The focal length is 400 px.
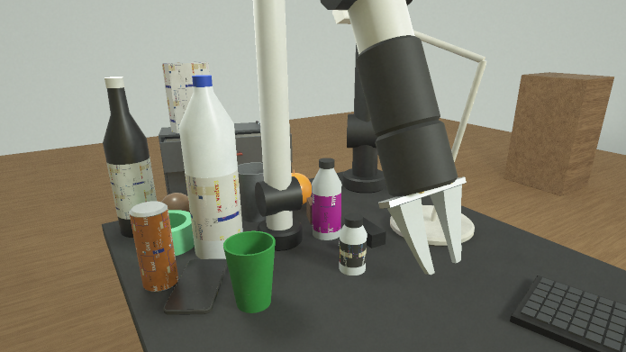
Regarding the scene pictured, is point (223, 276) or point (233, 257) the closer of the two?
point (233, 257)

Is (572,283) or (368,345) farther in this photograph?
(572,283)

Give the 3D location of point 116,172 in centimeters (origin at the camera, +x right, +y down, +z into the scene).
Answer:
(-36.3, -0.6, 75.1)

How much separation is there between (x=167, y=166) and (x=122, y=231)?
0.996 m

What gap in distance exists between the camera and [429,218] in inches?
32.35

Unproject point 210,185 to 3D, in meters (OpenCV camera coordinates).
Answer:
(-0.168, 0.017, 0.660)

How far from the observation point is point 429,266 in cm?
34.1

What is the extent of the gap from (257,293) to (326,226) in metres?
0.242

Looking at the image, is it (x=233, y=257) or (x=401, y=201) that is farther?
(x=233, y=257)

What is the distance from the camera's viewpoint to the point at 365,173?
101.2 centimetres

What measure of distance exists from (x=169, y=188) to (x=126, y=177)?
1.158 metres

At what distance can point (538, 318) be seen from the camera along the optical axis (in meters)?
0.524

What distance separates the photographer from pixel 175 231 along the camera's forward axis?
713 millimetres

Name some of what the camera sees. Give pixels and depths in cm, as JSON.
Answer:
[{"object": "bottle", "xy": [326, 202], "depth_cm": 74.8}, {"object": "can", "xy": [154, 246], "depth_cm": 59.1}]

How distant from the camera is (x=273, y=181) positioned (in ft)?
2.325

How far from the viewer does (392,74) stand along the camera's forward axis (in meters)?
0.328

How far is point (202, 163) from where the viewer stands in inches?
25.49

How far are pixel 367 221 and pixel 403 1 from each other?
506mm
